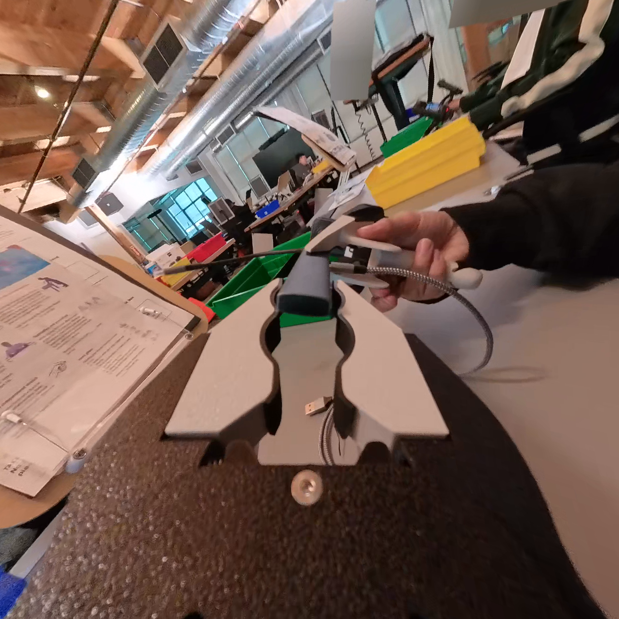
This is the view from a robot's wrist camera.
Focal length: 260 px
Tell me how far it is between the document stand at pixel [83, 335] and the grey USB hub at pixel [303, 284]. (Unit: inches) Estimated: 16.0 in.
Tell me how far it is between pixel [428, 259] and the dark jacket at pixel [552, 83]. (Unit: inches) Estimated: 36.5 in.
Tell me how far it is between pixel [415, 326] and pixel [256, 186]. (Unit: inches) Estimated: 184.5 in.
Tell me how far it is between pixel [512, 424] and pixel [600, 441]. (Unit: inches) Estimated: 1.7 in.
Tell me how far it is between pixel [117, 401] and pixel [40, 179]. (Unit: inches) Estimated: 261.8 in.
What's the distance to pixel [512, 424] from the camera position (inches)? Roughly 7.4 in from the viewpoint.
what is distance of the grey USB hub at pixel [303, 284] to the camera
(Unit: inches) It's 4.7 in away.
